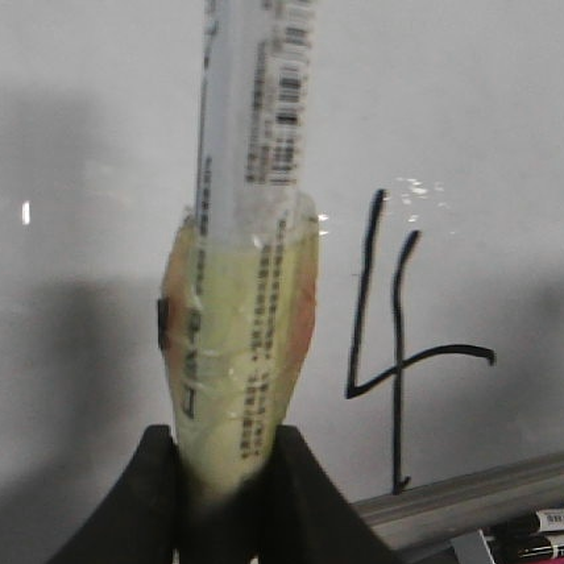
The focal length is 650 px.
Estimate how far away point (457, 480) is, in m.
0.22
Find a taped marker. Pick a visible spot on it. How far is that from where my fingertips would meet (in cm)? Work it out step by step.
Where the fingertips would meet: pixel (221, 474), depth ~ 11.6 cm
Taped marker: pixel (241, 303), depth ~ 8.8 cm
Forward = object depth - fingertip depth = 8.8 - 11.6 = -2.8 cm
Right of the fingertips ~ 0.3 cm
Down from the fingertips ~ -3.1 cm
Distance = sqrt(forward**2 + right**2 + down**2) = sqrt((-2.8)**2 + 0.3**2 + (-3.1)**2) = 4.2 cm
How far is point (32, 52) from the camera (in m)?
0.12
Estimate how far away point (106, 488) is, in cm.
15.0
